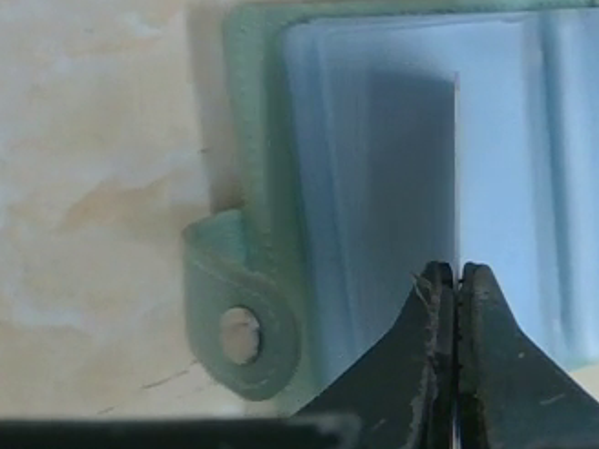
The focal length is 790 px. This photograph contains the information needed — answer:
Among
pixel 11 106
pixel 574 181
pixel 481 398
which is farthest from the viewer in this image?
pixel 574 181

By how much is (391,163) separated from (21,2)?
83 millimetres

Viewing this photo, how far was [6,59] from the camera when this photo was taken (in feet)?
0.55

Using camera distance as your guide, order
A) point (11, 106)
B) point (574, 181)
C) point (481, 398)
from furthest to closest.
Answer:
point (574, 181)
point (11, 106)
point (481, 398)

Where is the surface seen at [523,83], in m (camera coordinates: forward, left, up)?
(0.190, -0.056, 0.035)

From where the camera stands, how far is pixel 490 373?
0.10 meters

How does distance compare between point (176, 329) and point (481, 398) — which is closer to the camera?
point (481, 398)

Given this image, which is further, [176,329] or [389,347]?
[176,329]

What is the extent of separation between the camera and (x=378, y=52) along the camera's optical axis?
179mm

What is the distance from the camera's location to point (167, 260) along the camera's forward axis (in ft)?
0.60

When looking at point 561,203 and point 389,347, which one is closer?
point 389,347

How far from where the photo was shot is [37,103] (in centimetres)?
17.0

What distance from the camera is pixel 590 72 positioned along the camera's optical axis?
19.5 cm

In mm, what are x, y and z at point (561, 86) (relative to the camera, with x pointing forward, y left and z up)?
(192, -67, 35)

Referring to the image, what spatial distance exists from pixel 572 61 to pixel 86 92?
0.12 m

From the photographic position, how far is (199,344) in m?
0.18

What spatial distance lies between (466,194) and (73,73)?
0.298 feet

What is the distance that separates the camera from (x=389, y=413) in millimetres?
84

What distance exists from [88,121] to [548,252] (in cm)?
11.3

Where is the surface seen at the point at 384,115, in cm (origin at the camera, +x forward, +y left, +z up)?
(18.1, -2.0, 2.5)

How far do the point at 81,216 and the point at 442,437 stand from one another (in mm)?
113

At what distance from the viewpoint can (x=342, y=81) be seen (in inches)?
7.00

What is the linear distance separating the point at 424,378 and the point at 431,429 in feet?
0.05
